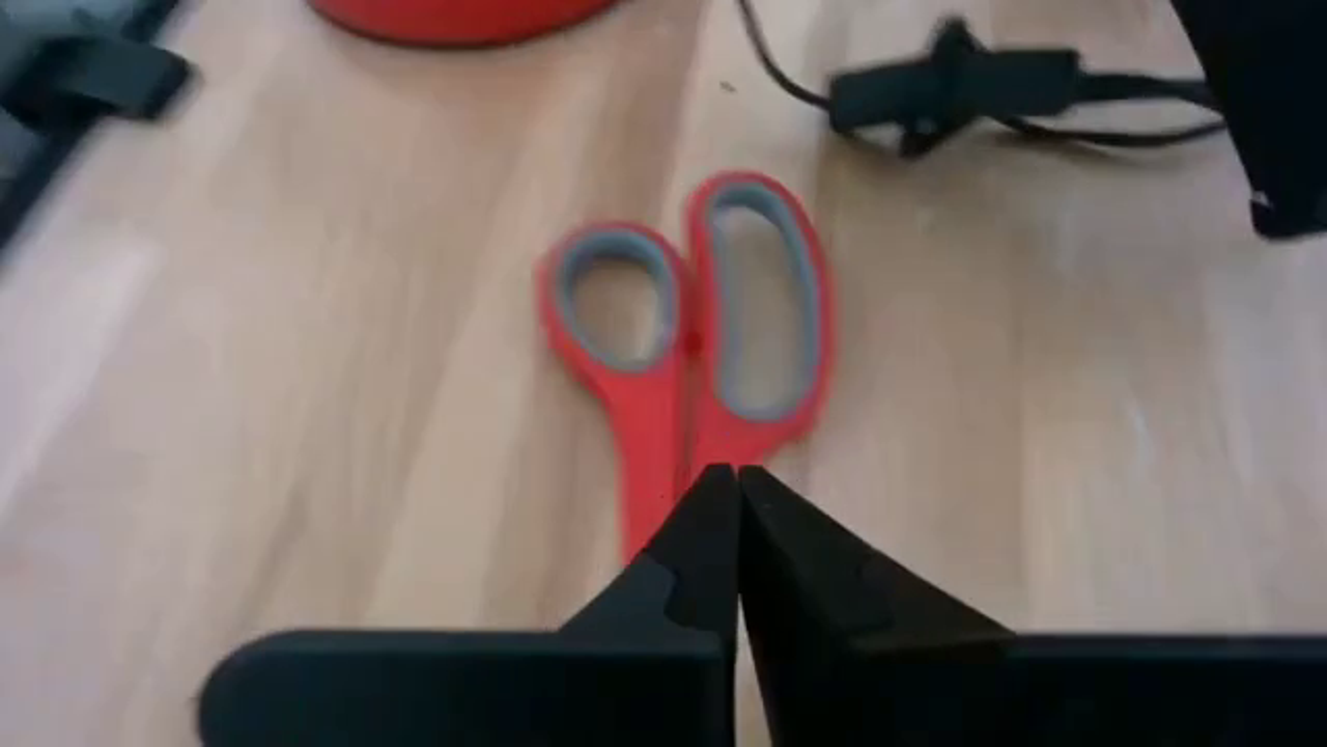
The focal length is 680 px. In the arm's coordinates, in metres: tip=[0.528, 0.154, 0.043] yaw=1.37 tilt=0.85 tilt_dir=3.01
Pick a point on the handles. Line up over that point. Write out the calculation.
Handles: at (695, 312)
Where the gripper would land: (728, 557)
Offset right in the image ≈ -0.006 m
Offset up in the image ≈ 0.063 m
Image right, in the arm's axes = (cos(yaw), sin(yaw)) = (cos(1.37), sin(1.37)) = (0.199, 0.980)
Image up, in the arm's axes = (-sin(yaw), cos(yaw)) = (-0.980, 0.199)
Move = offset right · image right + offset up · image up = -0.006 · (0.199, 0.980) + 0.063 · (-0.980, 0.199) = (-0.063, 0.007) m
Target = tip + move = (0.528, 0.154) + (-0.063, 0.007) = (0.465, 0.161) m
Distance to move = √((-0.063)² + 0.007²) = 0.063 m
Lined up before the move (within 0.02 m)? 0.063 ≥ 0.02, so no
